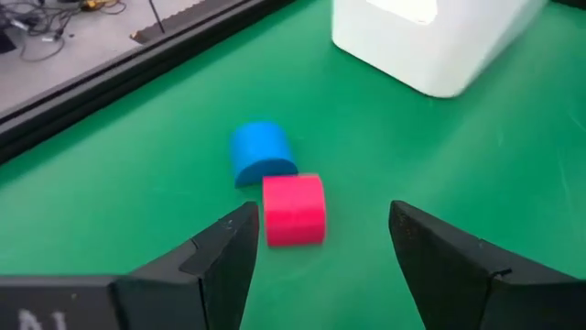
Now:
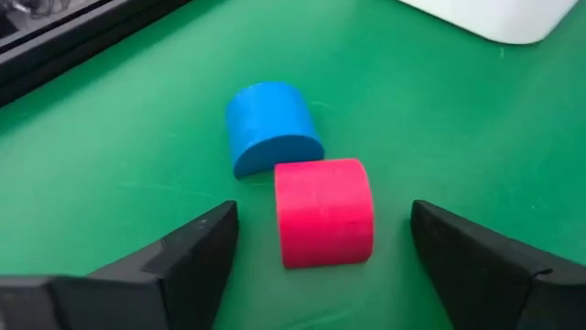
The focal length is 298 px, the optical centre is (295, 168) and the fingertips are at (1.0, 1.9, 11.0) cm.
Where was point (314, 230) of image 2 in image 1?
[287, 221]
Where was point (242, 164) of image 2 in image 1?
[240, 178]
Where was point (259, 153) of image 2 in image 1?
[252, 171]
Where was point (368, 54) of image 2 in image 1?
[334, 101]
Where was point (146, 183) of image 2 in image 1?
[171, 189]
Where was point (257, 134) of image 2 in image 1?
[251, 157]
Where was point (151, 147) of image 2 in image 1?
[173, 163]
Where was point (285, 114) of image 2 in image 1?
[270, 144]
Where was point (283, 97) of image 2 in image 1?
[269, 133]
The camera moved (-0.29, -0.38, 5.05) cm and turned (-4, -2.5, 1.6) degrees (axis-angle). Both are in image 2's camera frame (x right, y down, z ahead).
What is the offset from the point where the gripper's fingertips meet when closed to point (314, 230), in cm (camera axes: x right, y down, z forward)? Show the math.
In image 1: (287, 221)
Lens distortion: small
Corrected for the turn = (287, 221) rotated by (4, 2.5, -1.6) degrees = (301, 200)
Disparity in y = 200 - 230 = -30 px
Pixels from centre = 200 - 168 = 32 px
Depth = (focal length * move down - pixels from centre * move ahead) / disparity = (298 * (-0.38) - 32 * 5.05) / (-30) = (-113.24 - 161.6) / (-30) = -274.84 / (-30) = 9.2 cm
Right of the camera = (x - centre x) * depth / focal length = (314 - 295) * 9.2 / 298 = 0.6 cm
Down from the camera = (y - centre y) * depth / focal length = (230 - 168) * 9.2 / 298 = 1.9 cm
From the fingertips = (right, down, depth) - fingertips = (0.6, 1.9, 9.2) - (1.0, 1.9, 11.0) = (-0.4, 0.0, -1.8) cm
If I closed now, would that point be between the fingertips? yes
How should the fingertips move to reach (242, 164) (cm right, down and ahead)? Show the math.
In image 1: (240, 178)
Lens distortion: small
Corrected for the turn = (240, 178) rotated by (4, 2.5, -1.6) degrees = (253, 159)
Disparity in x = 253 - 242 = 11 px
Pixels from centre = 253 - 295 = -42 px
Depth = (focal length * move right - pixels from centre * move ahead) / disparity = (298 * (-0.29) - (-42) * 5.05) / 11 = (-86.42 - (-212.1)) / 11 = 125.68 / 11 = 11.4 cm
Right of the camera = (x - centre x) * depth / focal length = (242 - 295) * 11.4 / 298 = -2.0 cm
Down from the camera = (y - centre y) * depth / focal length = (164 - 168) * 11.4 / 298 = -0.2 cm
From the fingertips = (right, down, depth) - fingertips = (-2.0, -0.2, 11.4) - (1.0, 1.9, 11.0) = (-3.0, -2.1, 0.4) cm
If I closed now, would that point be between the fingertips? maybe
